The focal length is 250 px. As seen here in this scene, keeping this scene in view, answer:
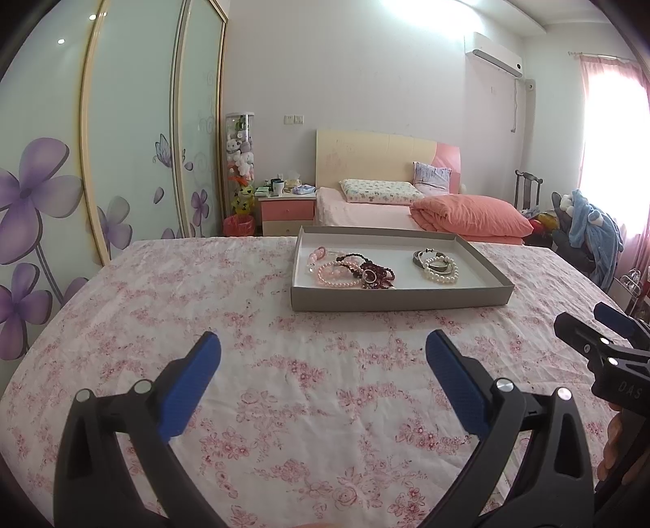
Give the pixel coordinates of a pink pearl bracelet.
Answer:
[334,275]

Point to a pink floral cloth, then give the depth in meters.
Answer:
(284, 386), 0.205 meters

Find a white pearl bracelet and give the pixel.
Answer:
(441, 273)

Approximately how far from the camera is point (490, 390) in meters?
0.06

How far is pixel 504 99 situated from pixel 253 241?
10.960ft

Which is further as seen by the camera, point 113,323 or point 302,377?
point 113,323

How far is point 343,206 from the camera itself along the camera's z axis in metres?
1.79

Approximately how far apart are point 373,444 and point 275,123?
93.00 inches

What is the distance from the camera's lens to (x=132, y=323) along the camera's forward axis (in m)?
0.25

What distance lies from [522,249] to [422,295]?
490mm

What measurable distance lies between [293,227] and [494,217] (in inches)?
60.50

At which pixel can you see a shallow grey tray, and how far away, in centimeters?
(400,299), 29.3 centimeters

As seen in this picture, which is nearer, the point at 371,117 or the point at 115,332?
the point at 115,332

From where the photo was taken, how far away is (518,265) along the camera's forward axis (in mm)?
439

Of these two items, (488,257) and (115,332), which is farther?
(488,257)

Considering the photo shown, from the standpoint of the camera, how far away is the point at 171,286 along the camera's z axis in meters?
0.33

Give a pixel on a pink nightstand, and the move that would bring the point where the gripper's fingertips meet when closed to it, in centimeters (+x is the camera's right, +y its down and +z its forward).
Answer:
[287,211], offset (-29.6, -47.3, 188.2)

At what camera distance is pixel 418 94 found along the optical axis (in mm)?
1919

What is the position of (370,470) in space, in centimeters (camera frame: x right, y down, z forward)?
(3.4, 15.1, 13.4)

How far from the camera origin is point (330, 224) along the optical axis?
149.0 cm

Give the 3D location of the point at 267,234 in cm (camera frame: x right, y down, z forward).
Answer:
(-48.3, -25.8, 209.7)

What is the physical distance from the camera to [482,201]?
1293 mm

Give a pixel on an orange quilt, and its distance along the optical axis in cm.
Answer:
(471, 213), 119.0 cm
